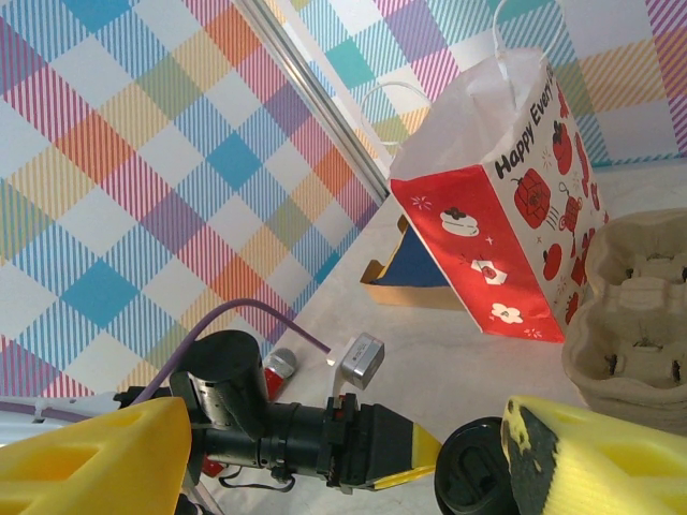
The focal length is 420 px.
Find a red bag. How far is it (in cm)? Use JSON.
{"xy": [505, 215], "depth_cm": 37.7}
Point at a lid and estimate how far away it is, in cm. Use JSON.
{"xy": [478, 472], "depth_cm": 31.4}
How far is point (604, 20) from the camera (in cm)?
53.1
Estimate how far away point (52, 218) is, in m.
0.67
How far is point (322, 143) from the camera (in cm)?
97.7
